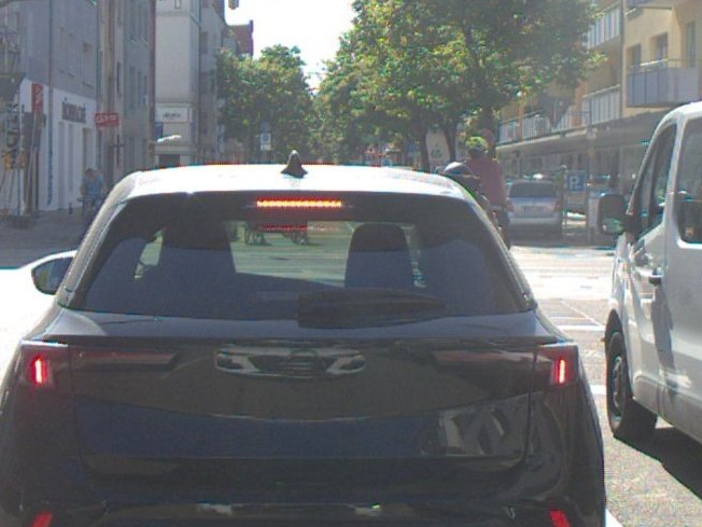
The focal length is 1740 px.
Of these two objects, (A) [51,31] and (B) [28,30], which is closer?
(B) [28,30]

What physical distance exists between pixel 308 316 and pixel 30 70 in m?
44.3

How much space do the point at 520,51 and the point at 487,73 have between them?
374 centimetres

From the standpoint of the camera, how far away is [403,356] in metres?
4.65

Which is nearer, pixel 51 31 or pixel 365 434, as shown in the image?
pixel 365 434

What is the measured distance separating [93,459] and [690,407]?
4779 millimetres

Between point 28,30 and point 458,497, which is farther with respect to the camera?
point 28,30

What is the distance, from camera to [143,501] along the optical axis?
15.5 feet

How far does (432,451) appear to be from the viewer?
4.59 m

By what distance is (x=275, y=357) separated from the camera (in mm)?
4636

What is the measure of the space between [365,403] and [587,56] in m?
53.3

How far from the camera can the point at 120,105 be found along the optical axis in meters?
71.5

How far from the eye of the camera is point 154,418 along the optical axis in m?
4.52

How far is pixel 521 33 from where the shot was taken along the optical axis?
5358cm

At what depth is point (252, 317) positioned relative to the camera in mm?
4755

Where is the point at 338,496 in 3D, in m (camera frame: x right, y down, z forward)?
(-0.03, 0.57, 4.54)

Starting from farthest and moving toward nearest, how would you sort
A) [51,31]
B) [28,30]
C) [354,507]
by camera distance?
[51,31] → [28,30] → [354,507]

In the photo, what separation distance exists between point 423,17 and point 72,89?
458 inches

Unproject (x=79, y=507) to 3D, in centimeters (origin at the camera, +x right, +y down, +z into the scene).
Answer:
(-72, 61, 465)

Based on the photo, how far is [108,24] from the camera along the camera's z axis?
217 ft

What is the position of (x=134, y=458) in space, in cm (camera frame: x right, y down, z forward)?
(-58, 49, 467)

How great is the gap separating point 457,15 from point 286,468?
48918 millimetres

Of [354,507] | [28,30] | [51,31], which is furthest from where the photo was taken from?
[51,31]
